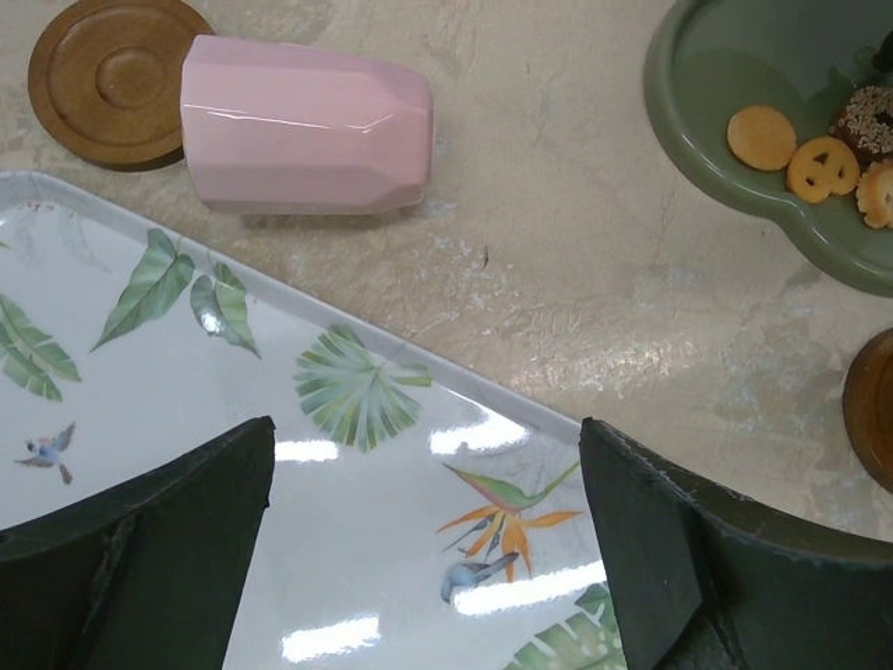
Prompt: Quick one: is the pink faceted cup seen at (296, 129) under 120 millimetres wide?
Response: yes

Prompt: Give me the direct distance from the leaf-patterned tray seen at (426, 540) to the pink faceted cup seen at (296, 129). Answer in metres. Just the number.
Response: 0.211

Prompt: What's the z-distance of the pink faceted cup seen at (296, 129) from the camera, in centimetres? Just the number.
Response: 24.1

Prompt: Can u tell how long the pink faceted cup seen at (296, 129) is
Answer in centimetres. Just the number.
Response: 11.1

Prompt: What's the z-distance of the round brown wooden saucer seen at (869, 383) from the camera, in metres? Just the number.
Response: 0.304

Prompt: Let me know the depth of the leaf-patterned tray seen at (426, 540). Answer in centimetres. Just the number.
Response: 28.4

